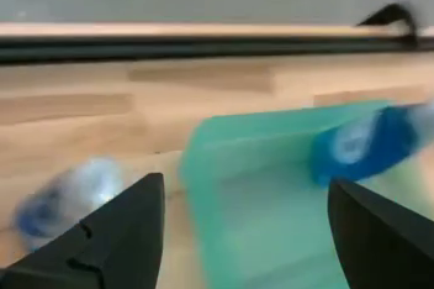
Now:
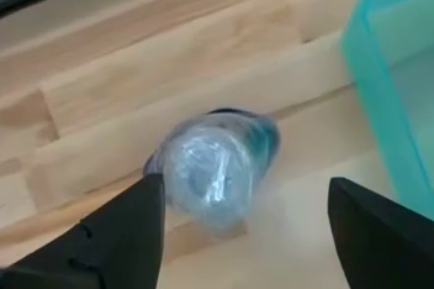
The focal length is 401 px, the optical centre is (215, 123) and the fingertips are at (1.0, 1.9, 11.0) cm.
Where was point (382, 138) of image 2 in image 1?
[203, 235]
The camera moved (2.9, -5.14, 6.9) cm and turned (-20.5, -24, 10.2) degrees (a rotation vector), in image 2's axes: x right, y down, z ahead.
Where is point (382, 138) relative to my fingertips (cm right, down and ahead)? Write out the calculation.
Same point in image 1: (203, 235)
Lens distortion: small
Without the rotation = (203, 235) rotated by (20.5, 24, -10.2) degrees = (386, 75)
Disparity in y = 75 - 138 = -63 px
Pixels from centre = 75 - 123 = -48 px
Depth = (focal length × move down - pixels from centre × move ahead) / disparity = (401 × (-5.14) - (-48) × 6.9) / (-63) = (-2061.14 - (-331.2)) / (-63) = -1729.94 / (-63) = 27.5 cm
Right of the camera = (x - centre x) × depth / focal length = (382 - 215) × 27.5 / 401 = 11.5 cm
Down from the camera = (y - centre y) × depth / focal length = (138 - 123) × 27.5 / 401 = 1.0 cm
From the fingertips = (right, down, depth) - fingertips = (11.5, 1.0, 27.5) - (1.0, 1.9, 11.0) = (10.5, -0.9, 16.5) cm
Between the fingers? no
